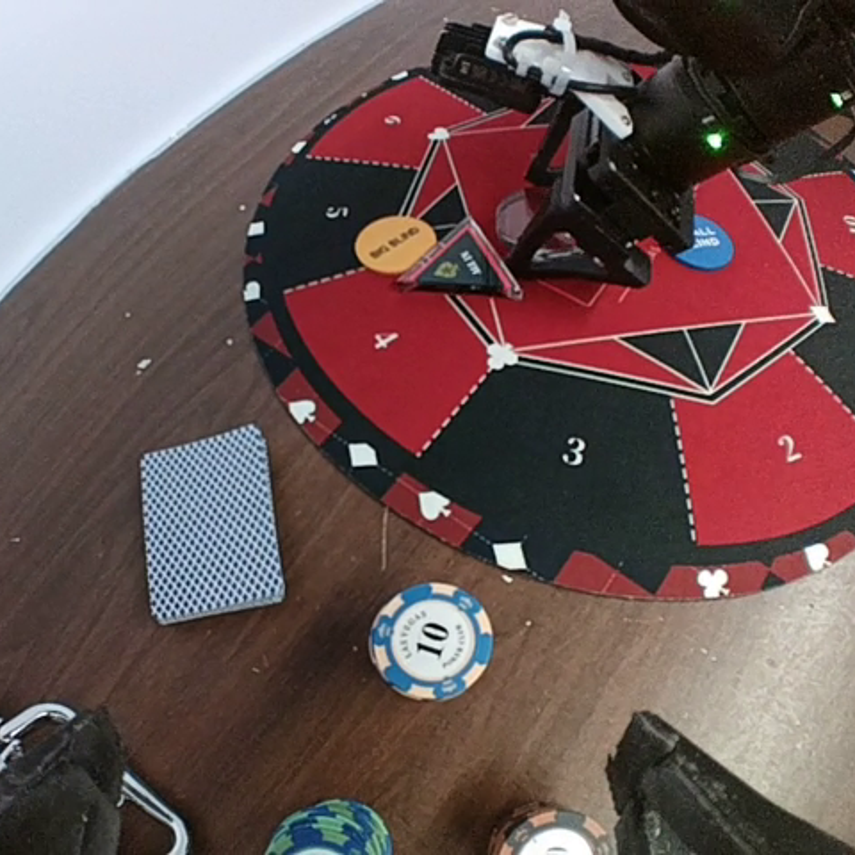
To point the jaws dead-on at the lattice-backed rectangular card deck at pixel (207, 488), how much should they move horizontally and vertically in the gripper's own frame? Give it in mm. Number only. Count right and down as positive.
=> [-75, 46]
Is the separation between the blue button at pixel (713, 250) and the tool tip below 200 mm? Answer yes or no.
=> no
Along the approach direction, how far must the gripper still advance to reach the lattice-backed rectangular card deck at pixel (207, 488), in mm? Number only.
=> 180
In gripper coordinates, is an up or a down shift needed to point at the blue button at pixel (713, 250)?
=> up
